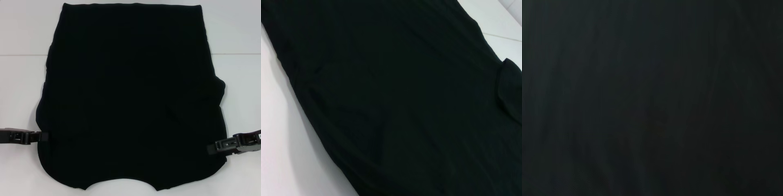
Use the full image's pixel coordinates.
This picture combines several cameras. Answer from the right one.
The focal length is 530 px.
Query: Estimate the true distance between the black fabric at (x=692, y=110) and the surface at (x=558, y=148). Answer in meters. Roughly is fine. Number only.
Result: 0.11
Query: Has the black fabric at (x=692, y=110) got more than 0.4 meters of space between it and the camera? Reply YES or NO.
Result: NO
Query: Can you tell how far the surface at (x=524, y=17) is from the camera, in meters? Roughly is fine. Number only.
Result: 0.41
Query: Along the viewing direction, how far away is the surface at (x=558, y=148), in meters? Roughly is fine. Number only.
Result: 0.35
